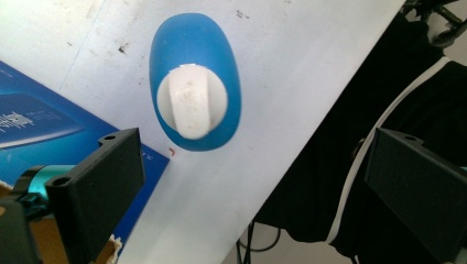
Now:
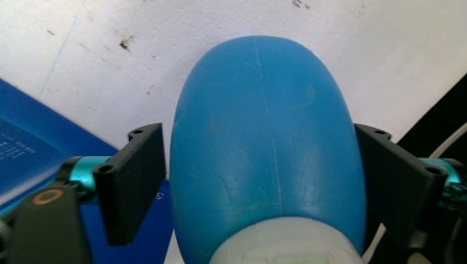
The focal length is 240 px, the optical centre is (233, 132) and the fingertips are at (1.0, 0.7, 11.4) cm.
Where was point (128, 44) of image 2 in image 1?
[124, 49]
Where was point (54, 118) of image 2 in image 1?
[70, 104]
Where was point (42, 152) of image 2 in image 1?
[66, 120]
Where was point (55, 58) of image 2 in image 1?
[72, 62]
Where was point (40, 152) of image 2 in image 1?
[65, 119]
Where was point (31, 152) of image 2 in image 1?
[59, 118]
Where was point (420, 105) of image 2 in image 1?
[339, 81]
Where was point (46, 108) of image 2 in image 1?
[64, 99]
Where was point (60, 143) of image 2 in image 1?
[77, 118]
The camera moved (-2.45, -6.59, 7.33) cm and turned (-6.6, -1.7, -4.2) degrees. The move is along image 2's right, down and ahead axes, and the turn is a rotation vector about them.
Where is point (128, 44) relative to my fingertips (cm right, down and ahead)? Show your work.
Match in image 1: (124, 49)
Lens distortion: small
Without the rotation = (124, 49) rotated by (6.6, 1.7, 4.2) degrees = (135, 10)
Disparity in y = 10 - 44 = -34 px
Pixels from centre = 10 - 132 = -122 px
Depth = (focal length * move down - pixels from centre * move ahead) / disparity = (240 * (-6.59) - (-122) * 7.33) / (-34) = (-1581.6 - (-894.26)) / (-34) = -687.34 / (-34) = 20.2 cm
Right of the camera = (x - centre x) * depth / focal length = (128 - 233) * 20.2 / 240 = -8.8 cm
Down from the camera = (y - centre y) * depth / focal length = (44 - 132) * 20.2 / 240 = -7.4 cm
From the fingertips = (right, down, depth) - fingertips = (-8.8, -7.4, 20.2) - (1.0, 0.7, 11.4) = (-9.8, -8.1, 8.8) cm
Would closing now pinch that exact spot? no
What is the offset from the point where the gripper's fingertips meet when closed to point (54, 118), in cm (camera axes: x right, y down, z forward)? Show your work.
Match in image 1: (70, 104)
Lens distortion: small
Without the rotation = (70, 104) rotated by (6.6, 1.7, 4.2) degrees = (80, 65)
Disparity in y = 65 - 118 = -53 px
Pixels from centre = 65 - 132 = -67 px
Depth = (focal length * move down - pixels from centre * move ahead) / disparity = (240 * (-6.59) - (-67) * 7.33) / (-53) = (-1581.6 - (-491.11)) / (-53) = -1090.49 / (-53) = 20.6 cm
Right of the camera ≈ -15.6 cm
Down from the camera ≈ -1.2 cm
From the fingertips = (right, down, depth) - fingertips = (-15.6, -1.2, 20.6) - (1.0, 0.7, 11.4) = (-16.6, -1.9, 9.2) cm
Would closing now pinch that exact spot? no
